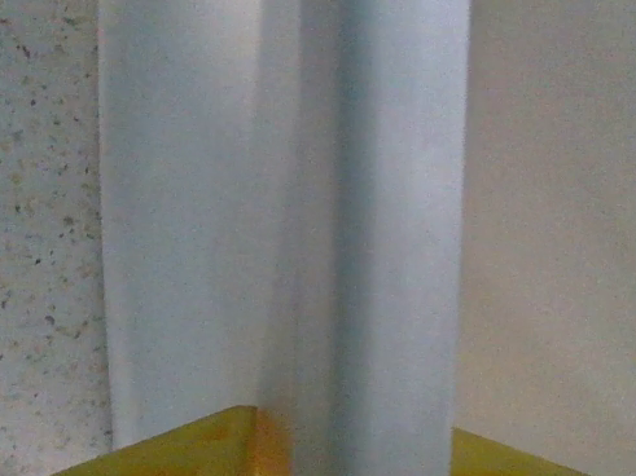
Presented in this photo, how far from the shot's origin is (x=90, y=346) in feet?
0.640

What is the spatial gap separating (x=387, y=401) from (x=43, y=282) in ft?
0.568

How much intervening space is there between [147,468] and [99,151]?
151mm

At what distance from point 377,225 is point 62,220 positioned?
6.74 inches

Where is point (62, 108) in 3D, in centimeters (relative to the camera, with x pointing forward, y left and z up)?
(18.5, 9.4, 4.8)

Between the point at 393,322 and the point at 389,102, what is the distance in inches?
0.82

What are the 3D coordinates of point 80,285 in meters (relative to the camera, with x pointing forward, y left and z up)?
(0.192, 0.091, -0.018)

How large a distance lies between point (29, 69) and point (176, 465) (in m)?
0.164

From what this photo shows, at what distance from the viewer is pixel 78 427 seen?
0.635 ft

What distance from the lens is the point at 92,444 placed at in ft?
0.647

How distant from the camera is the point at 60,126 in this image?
0.184 metres

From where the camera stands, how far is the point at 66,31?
184 mm

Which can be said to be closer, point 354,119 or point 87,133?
point 354,119

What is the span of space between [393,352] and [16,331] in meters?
0.176

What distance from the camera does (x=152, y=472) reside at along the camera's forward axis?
6.9cm

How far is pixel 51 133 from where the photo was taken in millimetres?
183

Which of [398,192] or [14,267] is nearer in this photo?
[398,192]

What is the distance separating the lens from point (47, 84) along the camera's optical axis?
7.13 inches

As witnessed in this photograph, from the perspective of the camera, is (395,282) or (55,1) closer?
(395,282)

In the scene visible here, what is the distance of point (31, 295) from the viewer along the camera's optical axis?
0.181 metres

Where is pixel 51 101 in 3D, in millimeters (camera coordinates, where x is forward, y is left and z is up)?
(182, 97, 49)
